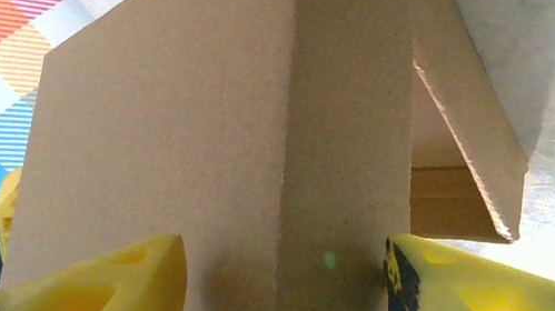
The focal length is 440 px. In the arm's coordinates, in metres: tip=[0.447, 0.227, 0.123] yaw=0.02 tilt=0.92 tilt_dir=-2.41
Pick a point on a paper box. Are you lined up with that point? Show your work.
Paper box: at (233, 112)
Going straight down, the gripper lands at: (283, 257)
Gap right in the image ≈ -0.029 m
Gap up in the image ≈ 0.012 m
Image right, in the arm's axes = (cos(yaw), sin(yaw)) = (cos(0.02), sin(0.02)) = (1.000, 0.020)
Image up, in the arm's axes = (-sin(yaw), cos(yaw)) = (-0.020, 1.000)
Move = gap right * image right + gap up * image up = -0.029 * (1.000, 0.020) + 0.012 * (-0.020, 1.000) = (-0.029, 0.011) m
New position = tip + move = (0.447, 0.227) + (-0.029, 0.011) = (0.418, 0.238) m
Length of the move = sqrt((-0.029)^2 + 0.011^2) = 0.031 m
Lined up (within 0.02 m)? 0.031 >= 0.02, so no
